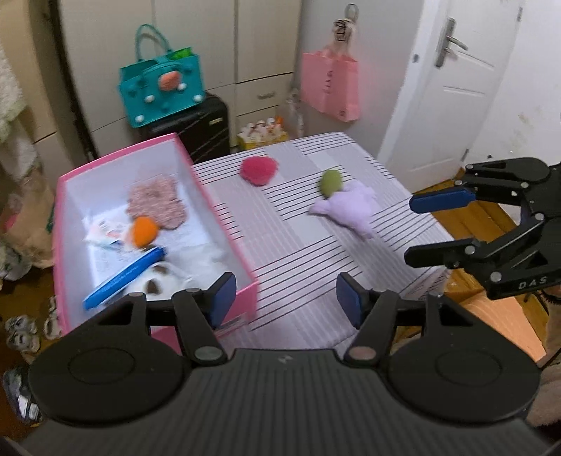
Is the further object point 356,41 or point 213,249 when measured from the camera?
point 356,41

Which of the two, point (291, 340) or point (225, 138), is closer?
point (291, 340)

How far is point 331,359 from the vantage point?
5.7 cm

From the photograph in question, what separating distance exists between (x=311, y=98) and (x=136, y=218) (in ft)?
3.301

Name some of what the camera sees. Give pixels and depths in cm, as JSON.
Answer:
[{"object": "blue pack", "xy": [123, 277], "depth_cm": 25.1}, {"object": "floral cloth", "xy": [156, 202], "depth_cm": 36.3}, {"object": "pink bag", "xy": [331, 86], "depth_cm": 99.4}, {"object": "lilac soft toy", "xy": [352, 207], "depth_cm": 40.7}, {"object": "striped table", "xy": [316, 267], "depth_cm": 36.9}, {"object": "black suitcase", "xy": [196, 128], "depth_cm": 91.3}]

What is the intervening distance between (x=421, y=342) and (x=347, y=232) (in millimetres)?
362

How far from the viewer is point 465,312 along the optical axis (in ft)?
0.235

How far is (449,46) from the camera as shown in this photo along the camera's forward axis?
69.5 cm

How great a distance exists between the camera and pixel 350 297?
0.118 meters

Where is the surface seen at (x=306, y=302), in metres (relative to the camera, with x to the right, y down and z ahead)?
(0.032, 0.113, 0.332)

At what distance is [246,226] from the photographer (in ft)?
1.332

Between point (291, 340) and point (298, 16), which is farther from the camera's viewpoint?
point (298, 16)

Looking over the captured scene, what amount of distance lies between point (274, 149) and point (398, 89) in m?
0.595

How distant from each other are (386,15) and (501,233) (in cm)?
155.0

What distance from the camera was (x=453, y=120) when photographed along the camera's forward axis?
1.084 meters

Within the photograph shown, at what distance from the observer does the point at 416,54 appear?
2.261 feet

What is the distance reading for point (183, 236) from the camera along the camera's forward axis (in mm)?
378

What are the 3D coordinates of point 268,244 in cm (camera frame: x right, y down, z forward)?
(-2.2, 4.1, 38.8)
